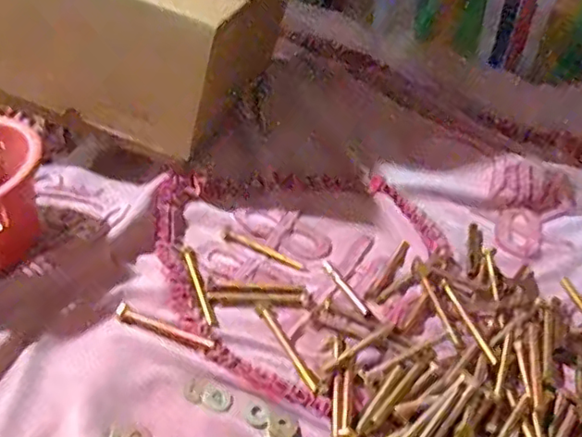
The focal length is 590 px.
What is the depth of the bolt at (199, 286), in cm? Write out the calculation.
Opposite edges: (185, 246), (211, 326)
Real span: about 8.9 cm
Span in the image = sqrt((211 - 185)^2 + (326 - 246)^2) = 84 px
Distance from the camera = focal length * real span / span in the image = 590 * 8.9 / 84 = 62.5 cm
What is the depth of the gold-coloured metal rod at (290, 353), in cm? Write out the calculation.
Opposite edges: (257, 304), (318, 392)
Real span: about 10.3 cm
Span in the image = sqrt((318 - 257)^2 + (392 - 304)^2) = 107 px
Distance from the camera = focal length * real span / span in the image = 590 * 10.3 / 107 = 56.8 cm
